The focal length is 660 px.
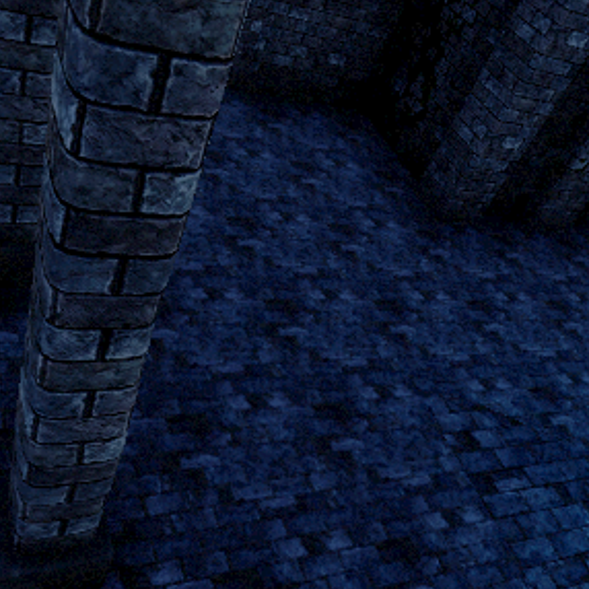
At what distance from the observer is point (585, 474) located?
23.6 ft

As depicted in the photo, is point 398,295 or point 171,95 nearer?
point 171,95

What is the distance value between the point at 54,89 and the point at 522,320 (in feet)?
25.7

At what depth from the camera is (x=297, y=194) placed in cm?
942

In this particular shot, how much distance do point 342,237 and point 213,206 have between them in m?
1.81

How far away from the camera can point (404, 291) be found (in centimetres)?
856

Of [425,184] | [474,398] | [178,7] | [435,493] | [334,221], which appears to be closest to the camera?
[178,7]

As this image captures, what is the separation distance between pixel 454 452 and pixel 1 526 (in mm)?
4439

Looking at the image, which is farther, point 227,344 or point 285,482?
point 227,344

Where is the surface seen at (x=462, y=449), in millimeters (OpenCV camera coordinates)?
(1735, 1642, 6804)

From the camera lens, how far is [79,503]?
369cm

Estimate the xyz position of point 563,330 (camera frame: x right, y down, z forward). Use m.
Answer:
(3.70, 0.54, 9.23)

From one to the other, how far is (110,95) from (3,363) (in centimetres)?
414

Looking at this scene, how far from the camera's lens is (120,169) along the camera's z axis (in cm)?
229

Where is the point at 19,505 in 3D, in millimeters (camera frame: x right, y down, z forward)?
(-1565, 1209, 3609)

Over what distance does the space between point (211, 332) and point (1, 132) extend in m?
2.68

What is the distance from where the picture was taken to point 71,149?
7.29 feet

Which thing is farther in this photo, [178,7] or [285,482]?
[285,482]

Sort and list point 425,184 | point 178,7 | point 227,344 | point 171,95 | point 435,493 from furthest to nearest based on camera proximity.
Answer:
point 425,184, point 227,344, point 435,493, point 171,95, point 178,7

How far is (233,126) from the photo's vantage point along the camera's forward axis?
10259mm

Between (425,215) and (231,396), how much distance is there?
5.33 metres

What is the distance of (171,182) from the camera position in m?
2.40

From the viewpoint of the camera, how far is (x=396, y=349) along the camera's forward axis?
762 centimetres
